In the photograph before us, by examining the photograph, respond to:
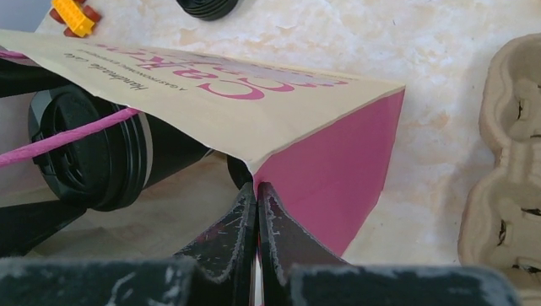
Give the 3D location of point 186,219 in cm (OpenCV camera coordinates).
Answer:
(-6.5, 5.1, 28.2)

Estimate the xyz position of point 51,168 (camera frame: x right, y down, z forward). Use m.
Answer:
(-0.134, 0.009, 0.223)

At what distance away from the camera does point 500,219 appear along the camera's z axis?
301 millimetres

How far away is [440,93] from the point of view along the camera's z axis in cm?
37.5

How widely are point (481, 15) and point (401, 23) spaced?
8.0 centimetres

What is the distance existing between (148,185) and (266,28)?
12.53 inches

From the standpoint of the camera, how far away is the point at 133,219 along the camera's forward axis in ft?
0.867

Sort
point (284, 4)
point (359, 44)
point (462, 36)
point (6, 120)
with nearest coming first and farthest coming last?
1. point (6, 120)
2. point (462, 36)
3. point (359, 44)
4. point (284, 4)

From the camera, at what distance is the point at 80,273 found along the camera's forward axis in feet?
0.109

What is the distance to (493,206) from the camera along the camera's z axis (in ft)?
0.937

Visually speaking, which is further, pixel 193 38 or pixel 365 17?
pixel 193 38

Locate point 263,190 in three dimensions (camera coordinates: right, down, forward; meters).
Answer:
(-0.002, 0.013, 0.129)

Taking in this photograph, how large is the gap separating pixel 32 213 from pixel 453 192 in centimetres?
34.4

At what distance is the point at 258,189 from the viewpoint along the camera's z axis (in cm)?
13.2

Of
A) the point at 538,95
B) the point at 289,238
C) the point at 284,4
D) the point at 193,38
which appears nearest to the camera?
the point at 289,238

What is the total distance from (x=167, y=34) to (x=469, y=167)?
432 millimetres

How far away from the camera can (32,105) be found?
0.218 m

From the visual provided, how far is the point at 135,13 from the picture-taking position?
56.7 cm

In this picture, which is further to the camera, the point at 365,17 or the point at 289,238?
the point at 365,17

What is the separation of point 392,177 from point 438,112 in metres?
0.082

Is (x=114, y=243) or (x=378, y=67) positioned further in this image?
(x=378, y=67)

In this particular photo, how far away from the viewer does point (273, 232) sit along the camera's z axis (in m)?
0.093
